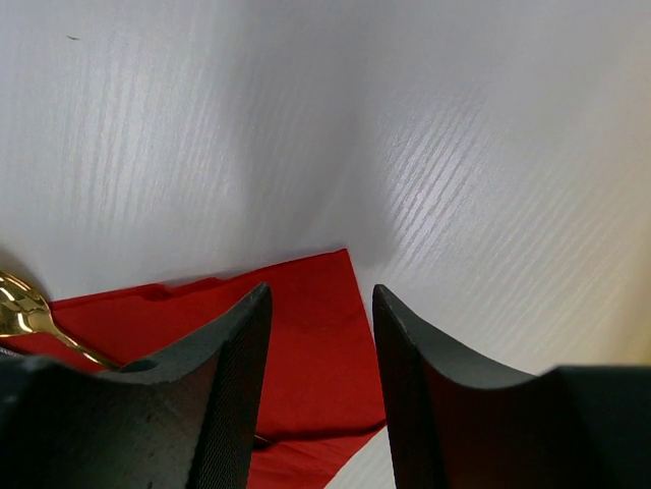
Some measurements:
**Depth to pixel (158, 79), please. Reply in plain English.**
That's 13.1cm.

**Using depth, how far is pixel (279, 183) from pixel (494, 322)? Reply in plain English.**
The distance is about 11.1cm.

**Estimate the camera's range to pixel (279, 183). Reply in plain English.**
Depth: 14.7cm.

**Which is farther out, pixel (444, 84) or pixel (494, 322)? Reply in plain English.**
It's pixel (494, 322).

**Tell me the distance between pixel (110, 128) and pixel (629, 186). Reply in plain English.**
Around 18.9cm, point to point.

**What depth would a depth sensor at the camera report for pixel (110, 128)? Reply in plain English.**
Somewhere near 13.9cm.

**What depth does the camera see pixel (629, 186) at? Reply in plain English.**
14.6cm from the camera.

